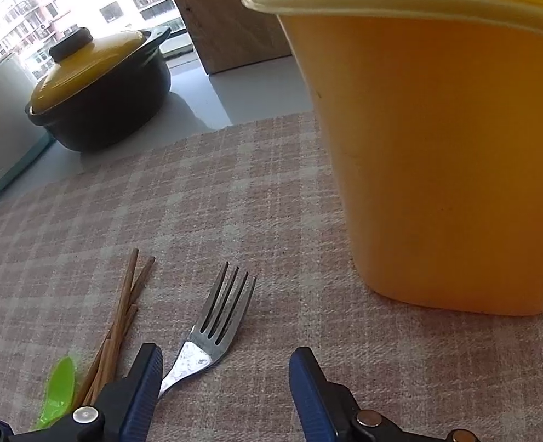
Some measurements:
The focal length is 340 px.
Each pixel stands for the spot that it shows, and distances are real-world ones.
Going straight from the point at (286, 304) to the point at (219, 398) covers 5.6 centimeters.
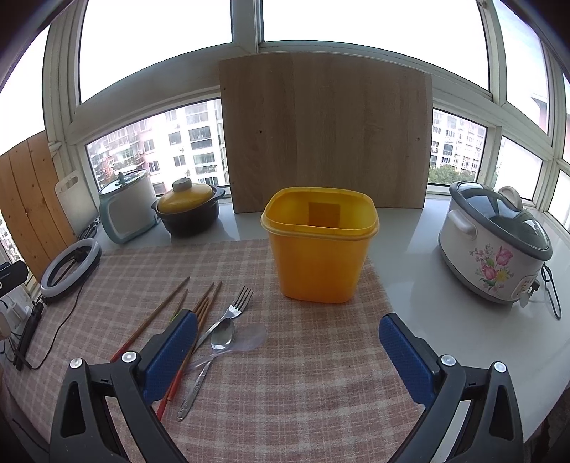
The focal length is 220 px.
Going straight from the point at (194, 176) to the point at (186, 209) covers 24.9 centimeters.
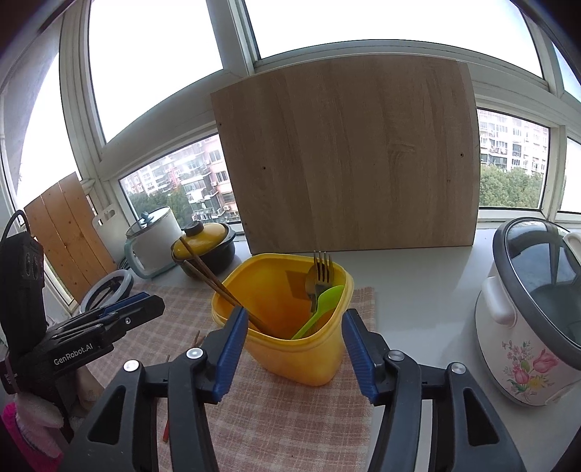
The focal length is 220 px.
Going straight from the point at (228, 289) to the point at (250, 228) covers 28.5 centimeters.
